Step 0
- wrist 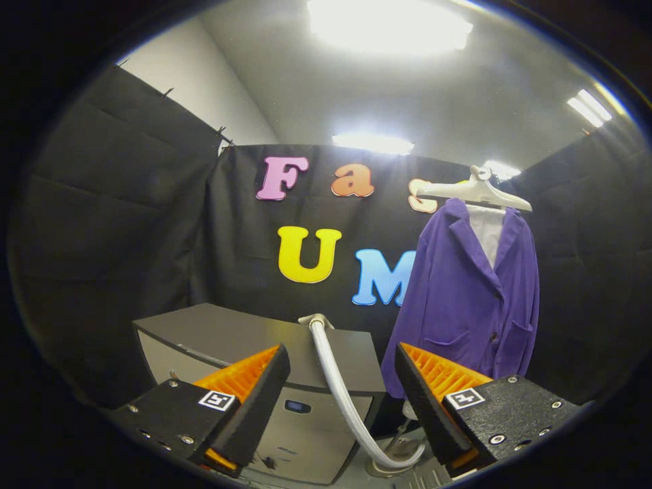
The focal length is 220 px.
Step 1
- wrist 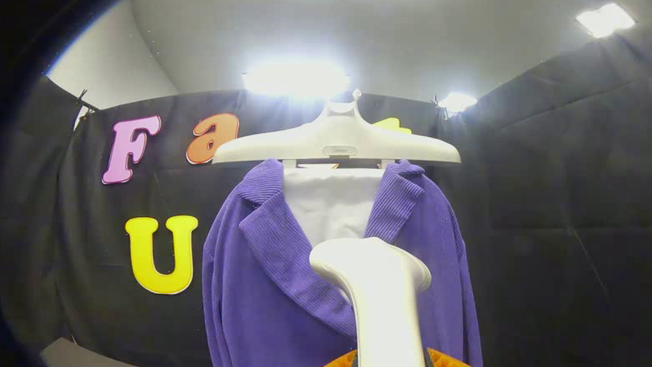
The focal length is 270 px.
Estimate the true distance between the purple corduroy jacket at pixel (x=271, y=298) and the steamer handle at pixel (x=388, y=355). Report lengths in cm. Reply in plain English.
They're about 24.6 centimetres apart.
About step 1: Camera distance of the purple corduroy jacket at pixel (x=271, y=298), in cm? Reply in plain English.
Close to 30.3 centimetres.
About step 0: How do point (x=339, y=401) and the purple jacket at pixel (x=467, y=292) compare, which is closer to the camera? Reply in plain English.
The closer one is point (x=339, y=401).
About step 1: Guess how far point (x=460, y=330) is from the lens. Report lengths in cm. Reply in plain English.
Maybe 28.5 centimetres.
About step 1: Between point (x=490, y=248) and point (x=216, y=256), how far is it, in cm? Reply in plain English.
Roughly 78.1 centimetres in a straight line.
